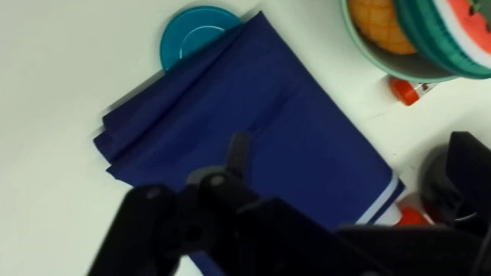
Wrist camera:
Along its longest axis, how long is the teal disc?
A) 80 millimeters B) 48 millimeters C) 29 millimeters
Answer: A
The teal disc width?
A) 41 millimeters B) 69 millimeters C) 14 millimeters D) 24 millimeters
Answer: A
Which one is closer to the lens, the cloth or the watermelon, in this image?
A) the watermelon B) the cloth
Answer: A
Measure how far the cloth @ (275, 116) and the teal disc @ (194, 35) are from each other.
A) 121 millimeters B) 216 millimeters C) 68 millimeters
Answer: A
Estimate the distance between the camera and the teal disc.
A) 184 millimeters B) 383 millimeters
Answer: B
